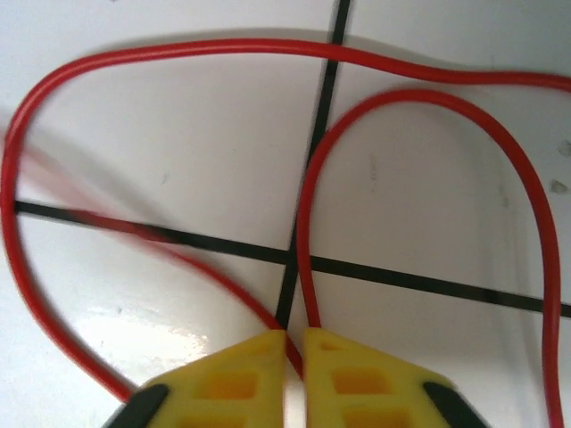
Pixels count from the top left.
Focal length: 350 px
Say the depth of pixel 103,216.
9.3 cm

So how far away from us is pixel 498,126 in this picture?
8.7 cm

At what distance from the camera does pixel 265,244 appear?
9.3 cm

How far off is pixel 451,229 from whoever took this picture?
9.2 cm

